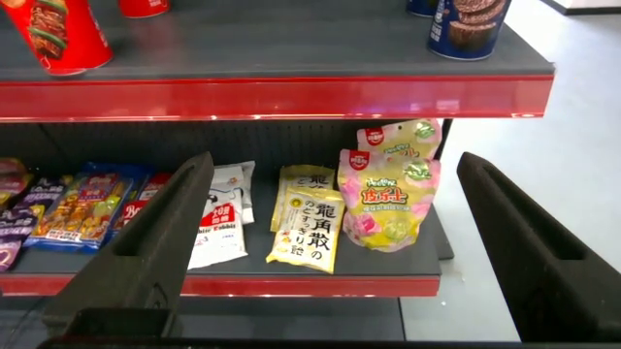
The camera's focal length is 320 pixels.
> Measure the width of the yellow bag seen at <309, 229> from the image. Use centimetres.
Probably around 12.1 centimetres.
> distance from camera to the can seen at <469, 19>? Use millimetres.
Estimated at 297 millimetres.
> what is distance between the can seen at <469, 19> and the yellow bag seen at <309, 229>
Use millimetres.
I'd say 471 millimetres.
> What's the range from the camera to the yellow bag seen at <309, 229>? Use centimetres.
Approximately 66.2 centimetres.
